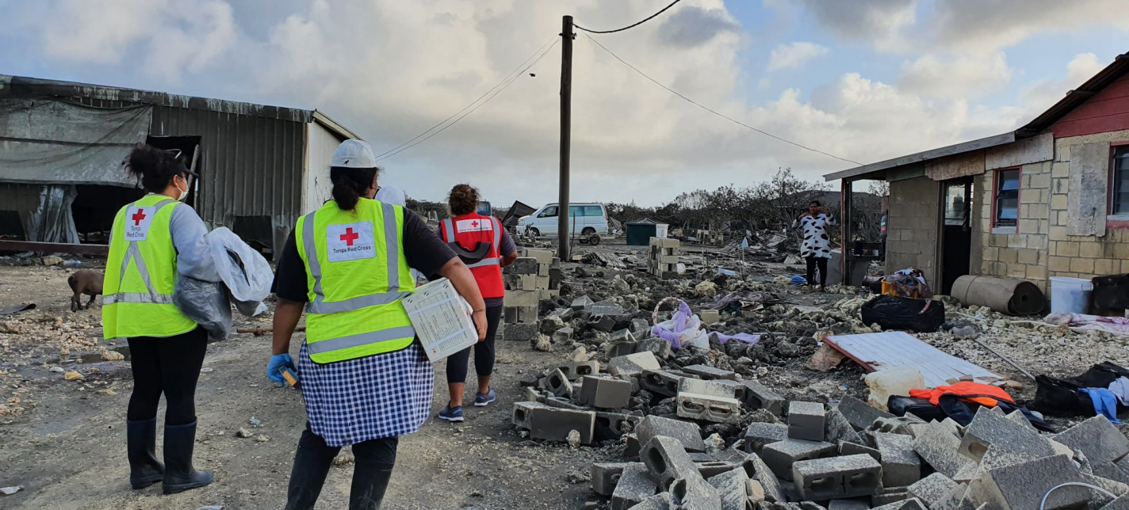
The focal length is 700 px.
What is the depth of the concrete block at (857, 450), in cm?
345.5
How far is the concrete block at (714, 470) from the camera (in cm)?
337.3
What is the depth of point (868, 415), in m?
4.383
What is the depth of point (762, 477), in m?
3.256
